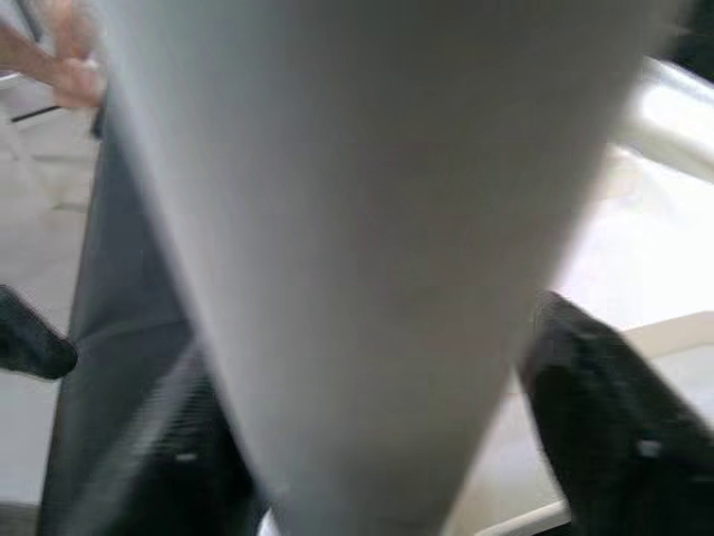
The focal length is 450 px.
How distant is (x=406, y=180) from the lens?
0.044m

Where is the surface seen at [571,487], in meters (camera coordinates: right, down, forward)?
(0.033, 0.035, 0.070)

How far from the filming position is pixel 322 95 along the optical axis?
0.131 ft

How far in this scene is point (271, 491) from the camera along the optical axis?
0.213ft

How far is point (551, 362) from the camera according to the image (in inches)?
2.82

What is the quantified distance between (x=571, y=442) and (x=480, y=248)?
4.1cm

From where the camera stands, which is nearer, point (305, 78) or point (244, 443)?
point (305, 78)

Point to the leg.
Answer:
(368, 257)

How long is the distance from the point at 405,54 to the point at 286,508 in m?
0.062

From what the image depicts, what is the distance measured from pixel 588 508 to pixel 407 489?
27 mm

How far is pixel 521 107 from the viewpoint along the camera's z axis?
40mm

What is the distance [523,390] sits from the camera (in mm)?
79

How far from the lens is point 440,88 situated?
39 millimetres

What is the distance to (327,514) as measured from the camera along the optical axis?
6.5cm

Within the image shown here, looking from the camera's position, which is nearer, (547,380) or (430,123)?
(430,123)

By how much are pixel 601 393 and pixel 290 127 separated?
0.056 metres

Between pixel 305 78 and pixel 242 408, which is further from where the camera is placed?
pixel 242 408

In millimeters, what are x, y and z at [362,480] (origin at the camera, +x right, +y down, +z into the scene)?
(0, 29, 61)
